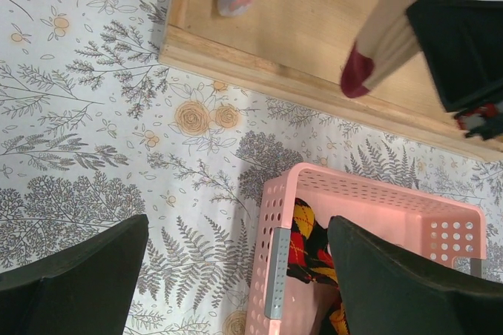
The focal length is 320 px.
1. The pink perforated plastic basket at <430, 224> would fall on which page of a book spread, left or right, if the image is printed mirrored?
Left
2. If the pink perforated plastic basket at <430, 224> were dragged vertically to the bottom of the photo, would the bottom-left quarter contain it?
No
